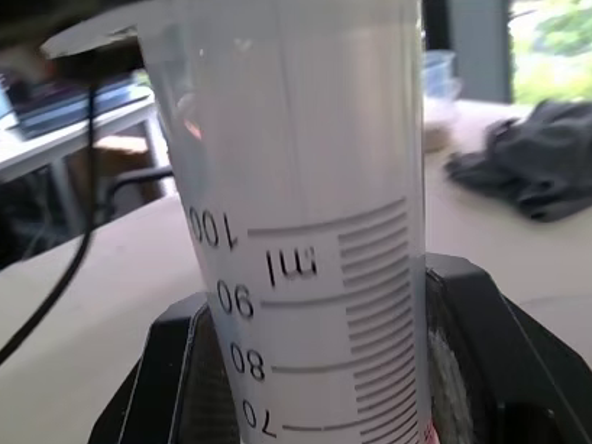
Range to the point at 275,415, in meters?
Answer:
0.080 meters
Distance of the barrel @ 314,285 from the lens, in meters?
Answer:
0.072 meters
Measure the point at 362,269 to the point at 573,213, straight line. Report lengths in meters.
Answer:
0.452 meters
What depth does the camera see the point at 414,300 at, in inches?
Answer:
3.2 inches
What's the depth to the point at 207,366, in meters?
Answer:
0.075 meters
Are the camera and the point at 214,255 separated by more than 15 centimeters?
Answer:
no
